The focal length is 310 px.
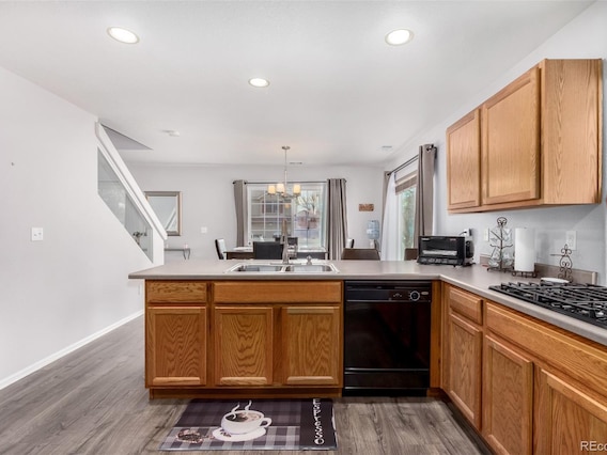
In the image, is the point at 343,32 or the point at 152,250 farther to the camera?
the point at 152,250

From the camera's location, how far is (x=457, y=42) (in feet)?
6.69

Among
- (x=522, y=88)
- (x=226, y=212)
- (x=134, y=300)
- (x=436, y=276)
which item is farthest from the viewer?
(x=226, y=212)

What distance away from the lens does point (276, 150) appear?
5045 millimetres

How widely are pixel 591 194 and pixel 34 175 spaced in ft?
13.0

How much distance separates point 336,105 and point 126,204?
294 centimetres

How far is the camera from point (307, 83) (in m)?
2.67

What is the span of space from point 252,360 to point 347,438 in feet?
2.46

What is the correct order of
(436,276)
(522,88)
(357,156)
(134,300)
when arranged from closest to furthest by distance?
(522,88), (436,276), (134,300), (357,156)

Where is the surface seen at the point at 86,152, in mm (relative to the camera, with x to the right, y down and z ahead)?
(-2324, -807, 3375)

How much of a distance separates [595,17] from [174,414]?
3360 mm

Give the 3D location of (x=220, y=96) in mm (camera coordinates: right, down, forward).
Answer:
(-781, -1239, 2964)

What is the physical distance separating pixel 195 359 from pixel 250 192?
4.73 m

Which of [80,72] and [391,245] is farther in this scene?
[391,245]

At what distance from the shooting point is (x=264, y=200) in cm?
656

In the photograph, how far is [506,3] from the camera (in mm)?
1683

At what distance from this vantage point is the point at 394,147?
16.1 feet

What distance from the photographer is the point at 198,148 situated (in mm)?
5031

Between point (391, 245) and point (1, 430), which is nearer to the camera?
point (1, 430)

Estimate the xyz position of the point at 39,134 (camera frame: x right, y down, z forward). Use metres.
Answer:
(-2.33, -0.83, 2.79)

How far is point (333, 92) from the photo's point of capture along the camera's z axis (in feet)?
9.31

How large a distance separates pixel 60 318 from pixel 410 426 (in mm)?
3146

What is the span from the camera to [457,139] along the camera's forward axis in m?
2.38
